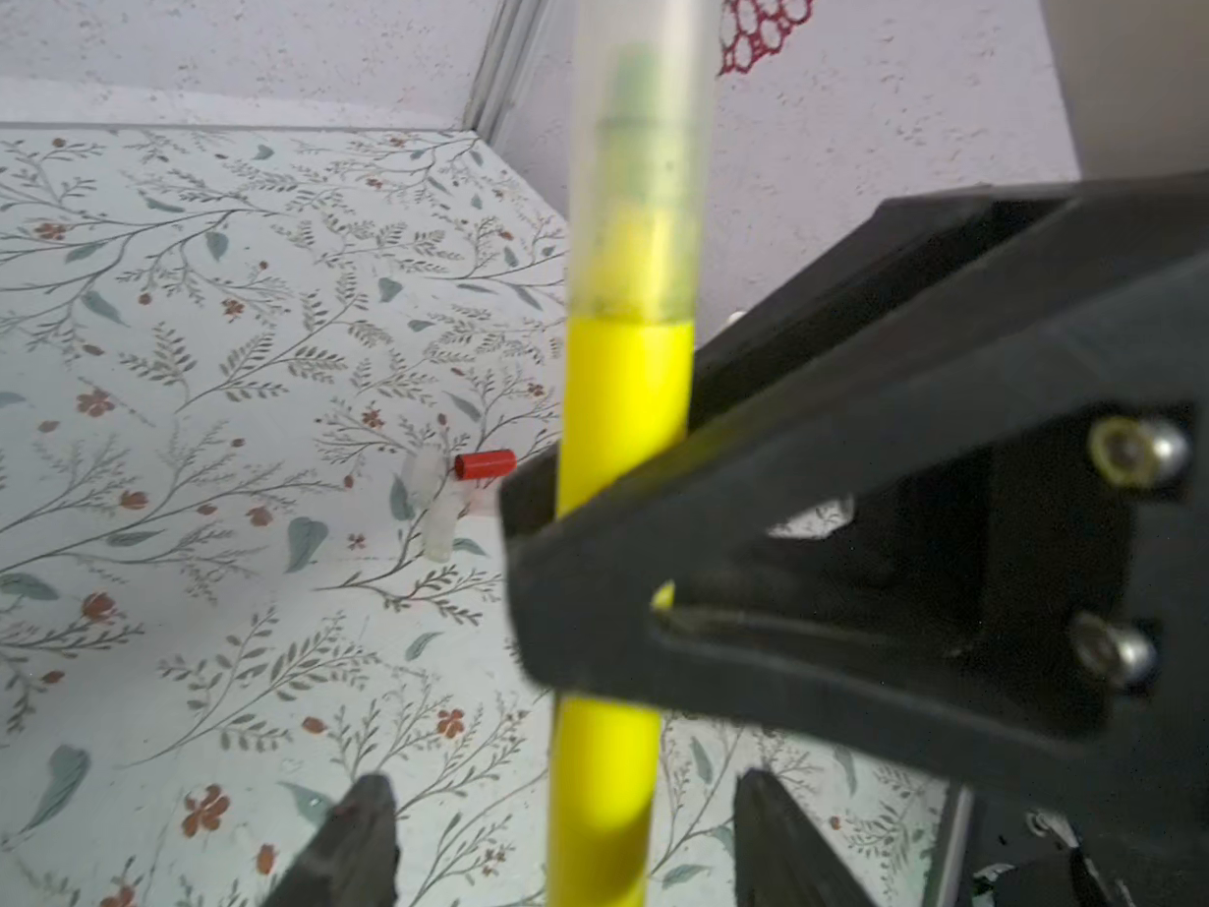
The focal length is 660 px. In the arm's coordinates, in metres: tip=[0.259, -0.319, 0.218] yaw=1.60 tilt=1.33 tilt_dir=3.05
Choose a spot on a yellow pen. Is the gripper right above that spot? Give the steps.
Yellow pen: pixel (602, 418)
Where the gripper would land: (567, 811)
Error right in the image ≈ -0.018 m, after correcting for the viewing angle (in raw pixels, the point is right of the landing spot)
Error up in the image ≈ 0.019 m
Image right, in the arm's axes = (cos(yaw), sin(yaw)) = (cos(1.60), sin(1.60)) = (-0.029, 1.000)
Image up, in the arm's axes = (-sin(yaw), cos(yaw)) = (-1.000, -0.029)
Move = error right × image right + error up × image up = -0.018 × (-0.029, 1.000) + 0.019 × (-1.000, -0.029) = (-0.018, -0.019) m
New position = tip + move = (0.259, -0.319) + (-0.018, -0.019) = (0.241, -0.338) m
Distance to move = √((-0.018)² + (-0.019)²) = 0.026 m
Lined up (within 0.02 m)? 0.026 ≥ 0.02, so no
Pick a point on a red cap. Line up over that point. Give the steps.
Red cap: pixel (485, 464)
Where the gripper would land: (567, 811)
Error right in the image ≈ 0.038 m, after correcting for the viewing angle (in raw pixels, the point is left of the landing spot)
Error up in the image ≈ 0.263 m
Image right, in the arm's axes = (cos(yaw), sin(yaw)) = (cos(1.60), sin(1.60)) = (-0.029, 1.000)
Image up, in the arm's axes = (-sin(yaw), cos(yaw)) = (-1.000, -0.029)
Move = error right × image right + error up × image up = 0.038 × (-0.029, 1.000) + 0.263 × (-1.000, -0.029) = (-0.264, 0.030) m
New position = tip + move = (0.259, -0.319) + (-0.264, 0.030) = (-0.005, -0.289) m
Distance to move = √((-0.264)² + 0.030²) = 0.266 m
Lined up already (within 0.02 m)? 0.266 ≥ 0.02, so no
